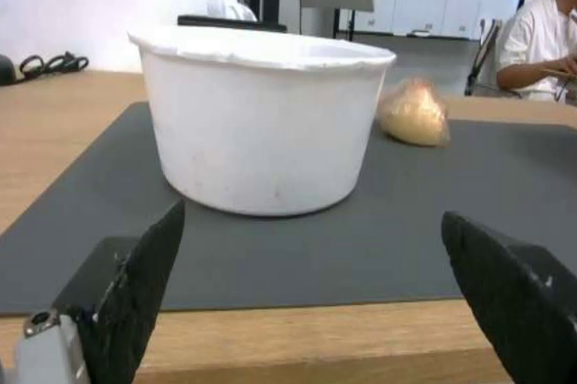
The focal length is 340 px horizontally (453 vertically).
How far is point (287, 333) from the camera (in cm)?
18.4
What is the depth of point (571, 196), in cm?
37.7
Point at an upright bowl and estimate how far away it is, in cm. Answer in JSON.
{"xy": [258, 121], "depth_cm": 23.3}
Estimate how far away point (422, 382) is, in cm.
18.8
